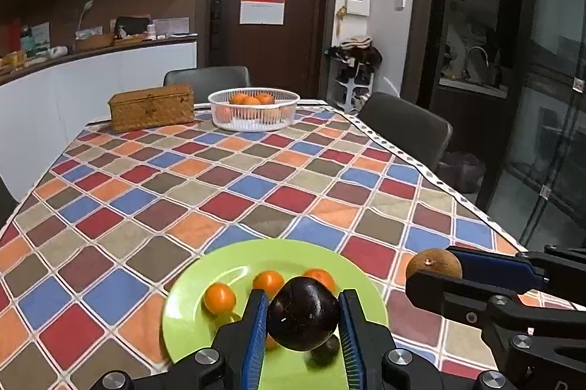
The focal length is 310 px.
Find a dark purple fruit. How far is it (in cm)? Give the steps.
Pixel: (304, 312)
Edge pixels: (280, 344), (325, 287)
Size in pixels = sqrt((325 - 280)^2 + (344 - 287)^2) = 73 px
Actual size: about 2.8 cm
Depth = focal length * actual size / size in pixels = 310 * 2.8 / 73 = 11.9 cm
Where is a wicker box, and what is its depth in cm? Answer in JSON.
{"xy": [166, 105], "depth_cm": 79.0}
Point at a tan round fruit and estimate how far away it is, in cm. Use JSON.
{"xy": [435, 259], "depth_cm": 14.3}
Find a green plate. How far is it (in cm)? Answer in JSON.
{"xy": [290, 388], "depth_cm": 22.9}
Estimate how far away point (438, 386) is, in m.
0.064
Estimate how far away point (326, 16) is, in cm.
195.5
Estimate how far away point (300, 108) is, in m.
1.032
